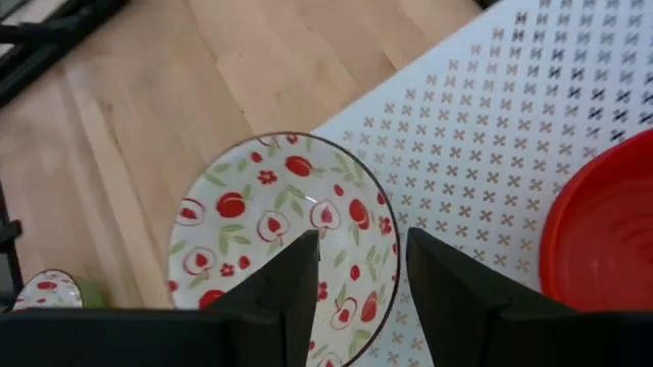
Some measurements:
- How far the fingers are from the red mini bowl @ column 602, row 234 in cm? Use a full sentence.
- From the end effector fingertips to the red mini bowl @ column 602, row 234 it is 12.9 centimeters.
